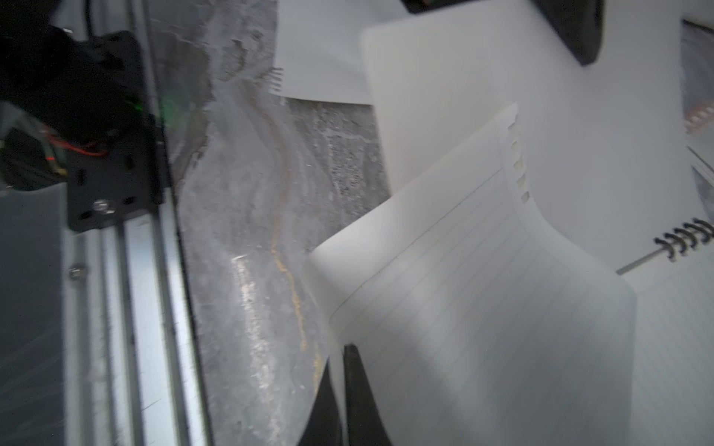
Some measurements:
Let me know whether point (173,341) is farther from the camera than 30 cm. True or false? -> false
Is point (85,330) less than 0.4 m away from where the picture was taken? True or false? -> true
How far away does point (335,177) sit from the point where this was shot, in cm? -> Point (335,177) sits about 22.5 cm away.
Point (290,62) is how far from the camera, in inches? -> Looks like 10.3 in.
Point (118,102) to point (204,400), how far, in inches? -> Looks like 9.4 in.
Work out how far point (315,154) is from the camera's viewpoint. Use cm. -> It's about 23.1 cm away.
